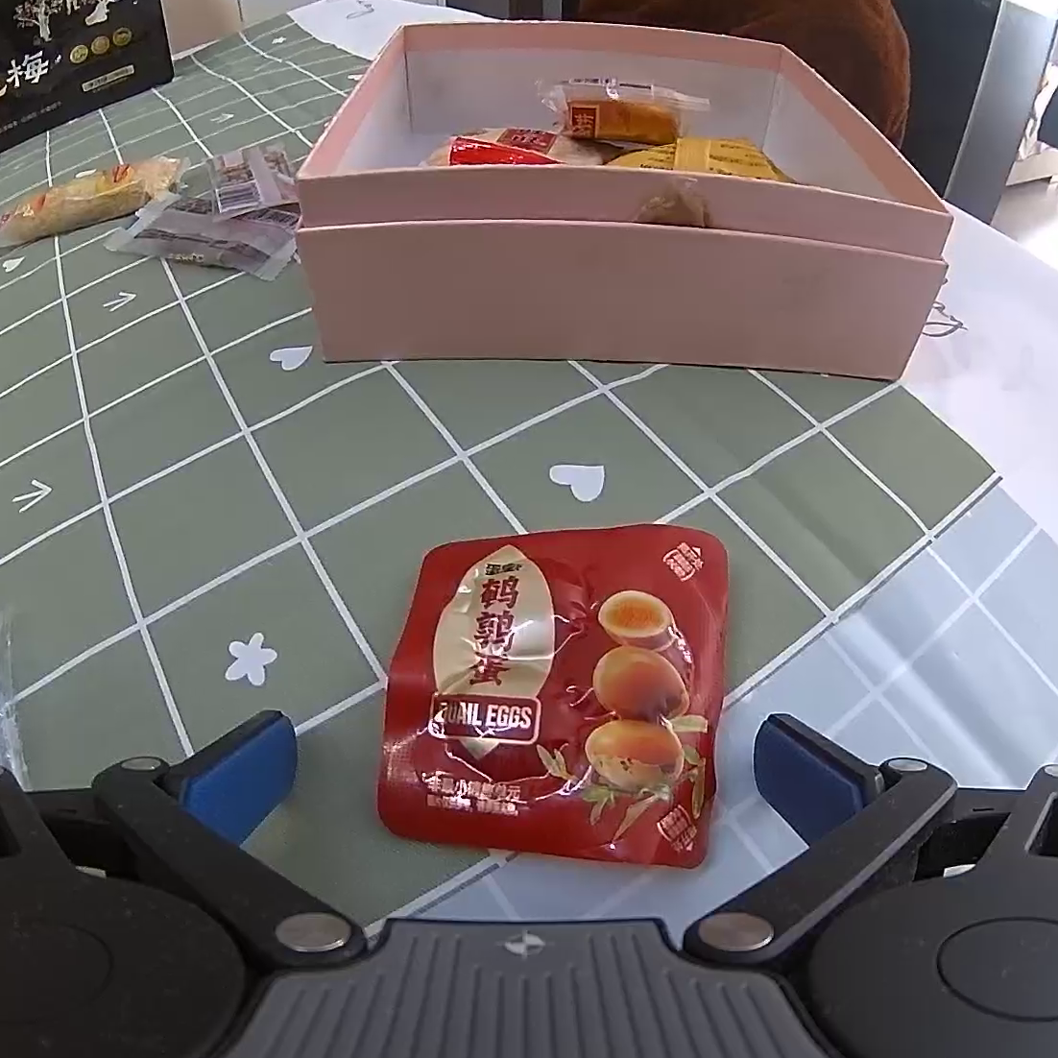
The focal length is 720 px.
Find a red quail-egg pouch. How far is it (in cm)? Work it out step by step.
Pixel: (562, 691)
Edge pixels: (389, 674), (723, 702)
Apparent size = sqrt((723 - 389)^2 + (702 - 674)^2) = 335 px
True size ≈ 7.3 cm
Distance = focal length * true size / apparent size = 720 * 7.3 / 335 = 15.7 cm
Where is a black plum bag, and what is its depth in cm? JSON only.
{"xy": [34, 88], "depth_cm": 40.5}
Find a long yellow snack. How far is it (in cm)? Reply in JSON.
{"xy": [82, 199], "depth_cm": 29.5}
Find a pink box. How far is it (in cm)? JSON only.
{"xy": [610, 309], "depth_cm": 21.0}
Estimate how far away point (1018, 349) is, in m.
0.24
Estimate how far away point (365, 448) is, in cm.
20.7
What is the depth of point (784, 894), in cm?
6.2
